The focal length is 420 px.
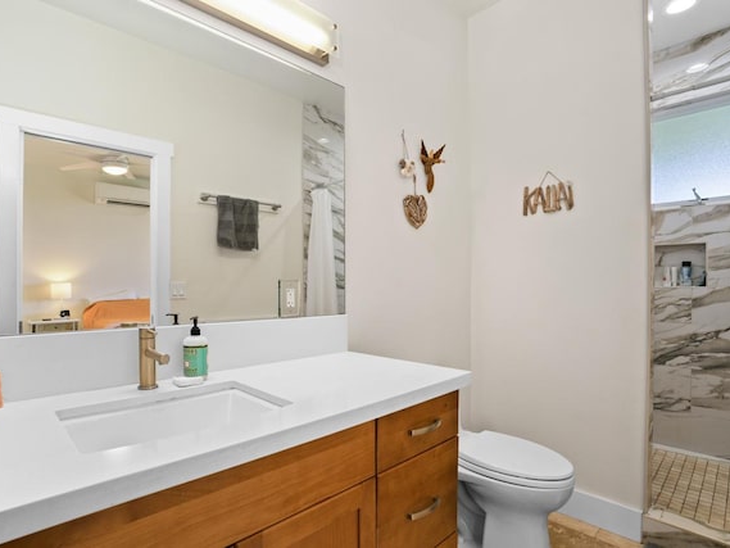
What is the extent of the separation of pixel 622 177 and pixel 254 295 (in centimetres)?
170

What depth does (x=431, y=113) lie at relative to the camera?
7.12 ft

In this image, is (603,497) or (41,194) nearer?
(41,194)

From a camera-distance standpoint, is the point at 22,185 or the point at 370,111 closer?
the point at 22,185

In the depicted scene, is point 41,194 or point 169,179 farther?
point 169,179

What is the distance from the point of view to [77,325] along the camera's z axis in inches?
41.4

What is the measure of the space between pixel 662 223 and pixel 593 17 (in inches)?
40.6

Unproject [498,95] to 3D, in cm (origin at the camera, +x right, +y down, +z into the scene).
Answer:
(73, -98, 234)

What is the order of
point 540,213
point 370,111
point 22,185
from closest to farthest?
1. point 22,185
2. point 370,111
3. point 540,213

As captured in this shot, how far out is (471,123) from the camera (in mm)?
2449

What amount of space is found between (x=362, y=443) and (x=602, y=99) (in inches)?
76.6

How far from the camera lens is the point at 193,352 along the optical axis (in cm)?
113

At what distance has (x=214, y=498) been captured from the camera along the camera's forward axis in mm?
683

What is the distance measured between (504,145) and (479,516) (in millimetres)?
1808

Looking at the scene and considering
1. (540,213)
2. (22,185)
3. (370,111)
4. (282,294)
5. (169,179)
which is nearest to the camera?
(22,185)

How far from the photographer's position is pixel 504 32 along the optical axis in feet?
7.61

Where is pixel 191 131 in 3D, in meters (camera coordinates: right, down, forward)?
(-0.53, -0.44, 1.28)

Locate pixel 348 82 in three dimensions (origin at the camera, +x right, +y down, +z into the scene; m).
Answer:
(-0.07, -0.80, 1.76)

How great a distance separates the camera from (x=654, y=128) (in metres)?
1.87

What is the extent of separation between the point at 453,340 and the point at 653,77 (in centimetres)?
150

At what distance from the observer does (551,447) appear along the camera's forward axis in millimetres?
2136

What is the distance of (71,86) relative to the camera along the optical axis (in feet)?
3.48

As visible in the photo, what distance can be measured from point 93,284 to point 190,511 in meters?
0.71
